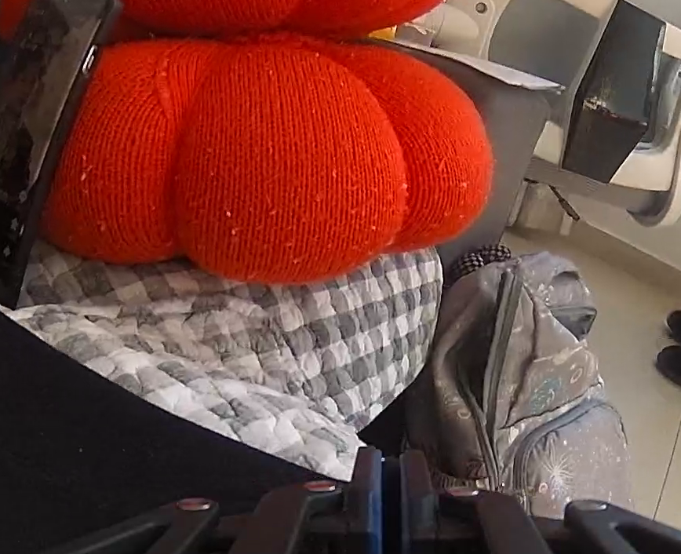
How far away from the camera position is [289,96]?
0.278 m

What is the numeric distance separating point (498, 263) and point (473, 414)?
0.159 metres

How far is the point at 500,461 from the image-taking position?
501 mm

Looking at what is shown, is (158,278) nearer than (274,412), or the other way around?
(274,412)

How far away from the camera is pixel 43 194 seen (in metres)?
0.252

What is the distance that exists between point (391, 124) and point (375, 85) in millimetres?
30

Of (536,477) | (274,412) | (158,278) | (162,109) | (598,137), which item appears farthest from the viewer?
(598,137)

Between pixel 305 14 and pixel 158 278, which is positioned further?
pixel 305 14

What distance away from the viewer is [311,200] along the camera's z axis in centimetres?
26.9

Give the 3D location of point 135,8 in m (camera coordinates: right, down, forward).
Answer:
(-0.121, -0.156, 0.299)

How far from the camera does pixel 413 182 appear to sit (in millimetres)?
324

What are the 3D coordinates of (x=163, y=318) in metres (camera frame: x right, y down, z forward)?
(-0.093, 0.020, 0.296)

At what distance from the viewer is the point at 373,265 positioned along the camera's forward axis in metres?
0.436

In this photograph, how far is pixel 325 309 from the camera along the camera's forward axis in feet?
1.264

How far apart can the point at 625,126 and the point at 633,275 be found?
4.050 ft

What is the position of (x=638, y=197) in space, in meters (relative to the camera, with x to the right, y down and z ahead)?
(0.458, -0.131, 0.819)

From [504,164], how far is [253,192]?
15.07 inches

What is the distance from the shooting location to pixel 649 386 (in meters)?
1.162

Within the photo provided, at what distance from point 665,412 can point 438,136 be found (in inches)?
41.11

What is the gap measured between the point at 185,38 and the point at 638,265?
71.64 inches

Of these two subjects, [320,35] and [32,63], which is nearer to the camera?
[32,63]

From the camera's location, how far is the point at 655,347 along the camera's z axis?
135.0 cm

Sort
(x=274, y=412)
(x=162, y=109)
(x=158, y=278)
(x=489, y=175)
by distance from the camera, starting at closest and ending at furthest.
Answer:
1. (x=274, y=412)
2. (x=162, y=109)
3. (x=158, y=278)
4. (x=489, y=175)
